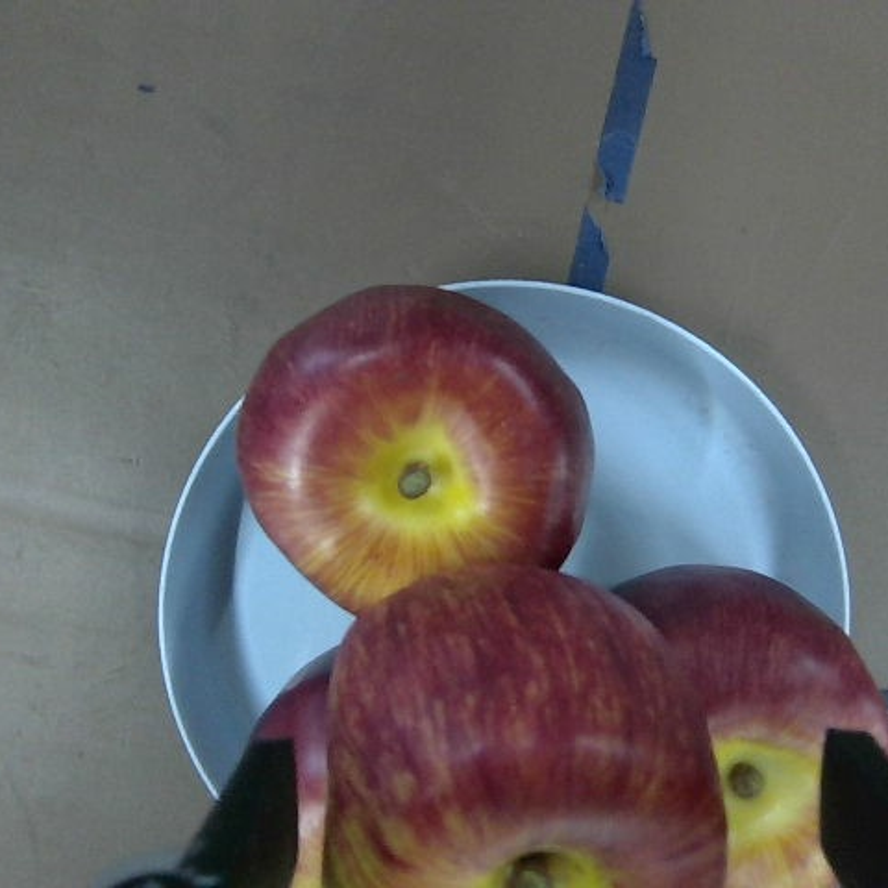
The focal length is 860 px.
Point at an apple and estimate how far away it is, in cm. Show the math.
Position in the image: (415, 439)
Edges: (241, 476), (584, 400)
Span in the image = √((584 - 241)² + (476 - 400)²) = 351 px
True span ≈ 7.2 cm
Distance from the camera = focal length × true span / span in the image = 860 × 7.2 / 351 = 17.6 cm
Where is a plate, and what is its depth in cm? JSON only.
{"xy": [705, 480], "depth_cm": 23.8}
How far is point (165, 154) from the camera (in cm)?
23.2
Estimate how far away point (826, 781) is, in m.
0.14
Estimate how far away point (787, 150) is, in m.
0.23
